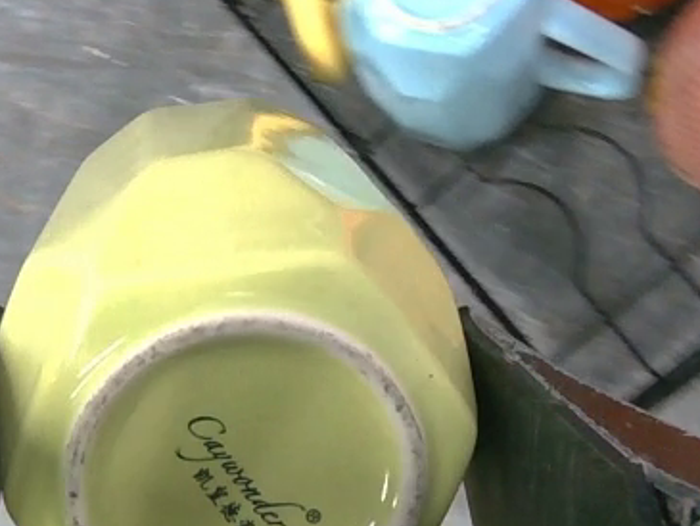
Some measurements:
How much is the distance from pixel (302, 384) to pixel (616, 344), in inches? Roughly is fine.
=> 12
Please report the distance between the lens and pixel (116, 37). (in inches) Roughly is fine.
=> 18
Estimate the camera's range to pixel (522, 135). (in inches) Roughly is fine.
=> 16
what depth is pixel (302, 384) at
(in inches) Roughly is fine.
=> 4
